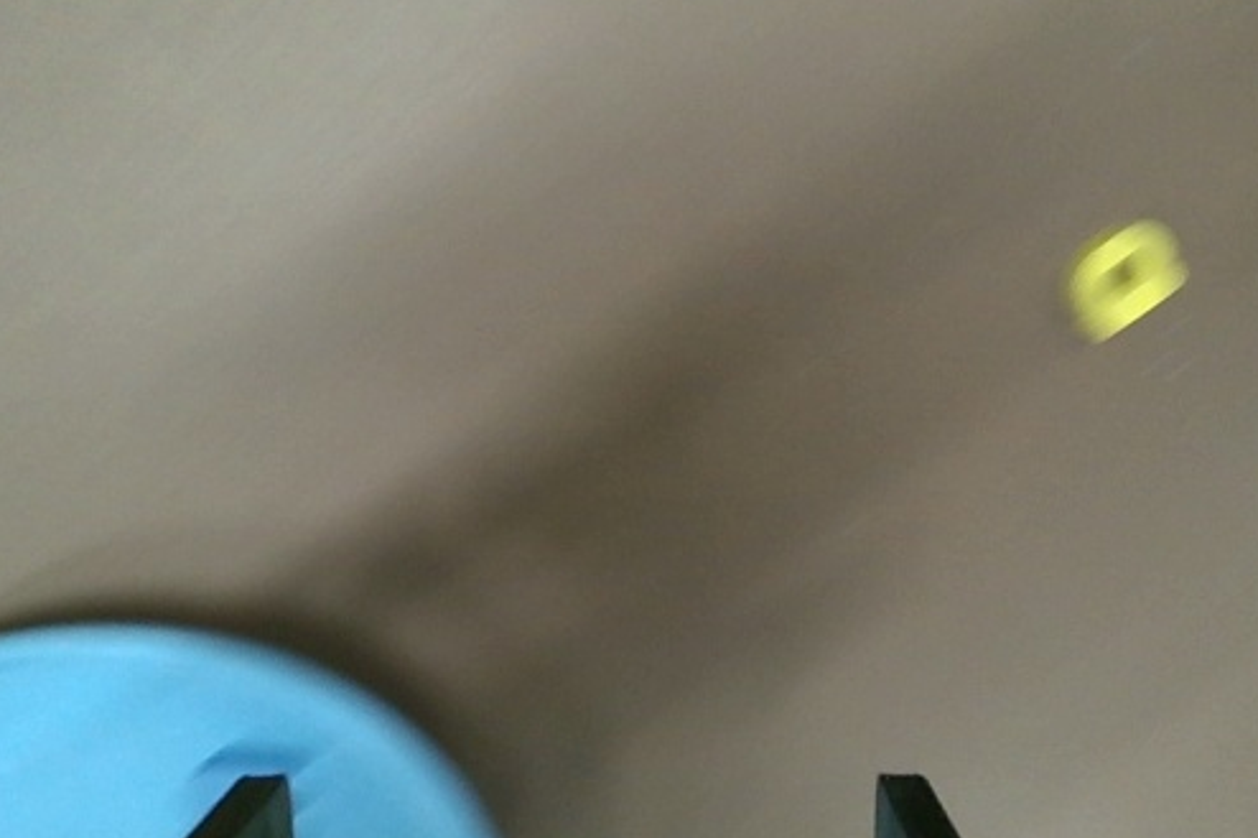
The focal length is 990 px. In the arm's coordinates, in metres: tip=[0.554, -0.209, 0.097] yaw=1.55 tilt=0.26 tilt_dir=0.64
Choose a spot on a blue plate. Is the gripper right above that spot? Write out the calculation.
Blue plate: at (16, 775)
Going straight down, the gripper lands at: (545, 546)
Gap right in the picture ≈ -0.136 m
Gap up in the picture ≈ -0.047 m
Picture right, in the arm's axes = (cos(yaw), sin(yaw)) = (cos(1.55), sin(1.55)) = (0.021, 1.000)
Picture up, in the arm's axes = (-sin(yaw), cos(yaw)) = (-1.000, 0.021)
Move = gap right × picture right + gap up × picture up = -0.136 × (0.021, 1.000) + (-0.047) × (-1.000, 0.021) = (0.044, -0.137) m
Target = tip + move = (0.554, -0.209) + (0.044, -0.137) = (0.598, -0.346) m
Length of the move = √(0.044² + (-0.137)²) = 0.144 m
Lined up (within 0.02 m)? 0.144 ≥ 0.02, so no
